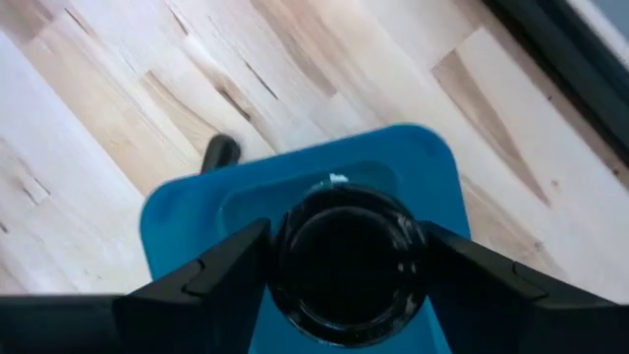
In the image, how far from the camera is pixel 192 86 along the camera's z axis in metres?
0.193

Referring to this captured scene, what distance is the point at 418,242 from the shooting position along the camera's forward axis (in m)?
0.084

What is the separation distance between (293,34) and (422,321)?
187mm

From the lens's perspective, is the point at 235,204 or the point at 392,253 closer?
the point at 392,253

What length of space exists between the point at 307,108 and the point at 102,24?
0.447ft

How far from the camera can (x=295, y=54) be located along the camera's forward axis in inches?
7.46

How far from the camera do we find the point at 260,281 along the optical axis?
3.59 inches

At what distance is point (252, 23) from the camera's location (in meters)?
0.190

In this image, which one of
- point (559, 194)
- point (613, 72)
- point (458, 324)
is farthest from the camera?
point (559, 194)

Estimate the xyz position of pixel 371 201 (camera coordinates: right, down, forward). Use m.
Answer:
(0.015, 0.006, 0.083)

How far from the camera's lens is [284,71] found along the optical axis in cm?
19.0

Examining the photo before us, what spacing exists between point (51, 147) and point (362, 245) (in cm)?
21.4

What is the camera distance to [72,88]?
196 mm

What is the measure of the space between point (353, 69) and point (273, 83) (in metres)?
0.048

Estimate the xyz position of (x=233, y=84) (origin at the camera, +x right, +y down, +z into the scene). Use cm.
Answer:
(-4.9, -5.7, 19.2)

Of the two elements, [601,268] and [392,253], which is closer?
[392,253]

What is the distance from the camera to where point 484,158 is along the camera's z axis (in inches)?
7.33

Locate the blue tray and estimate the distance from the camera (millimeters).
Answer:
(182, 221), 148 millimeters
